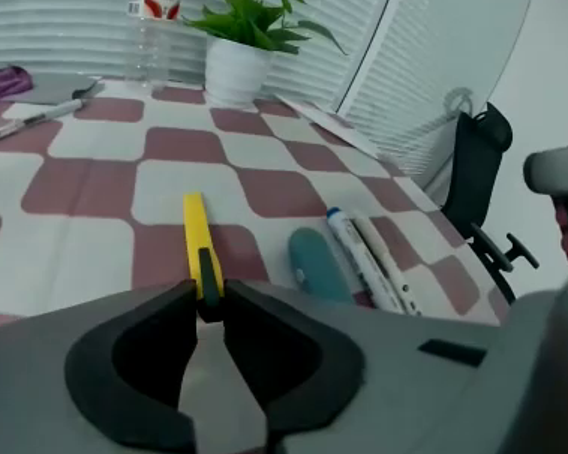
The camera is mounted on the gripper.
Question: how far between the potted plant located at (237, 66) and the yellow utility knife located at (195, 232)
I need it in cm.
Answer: ~24.2 cm

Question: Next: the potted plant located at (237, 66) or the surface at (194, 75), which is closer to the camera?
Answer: the potted plant located at (237, 66)

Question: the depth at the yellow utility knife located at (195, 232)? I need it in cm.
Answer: ~13.4 cm

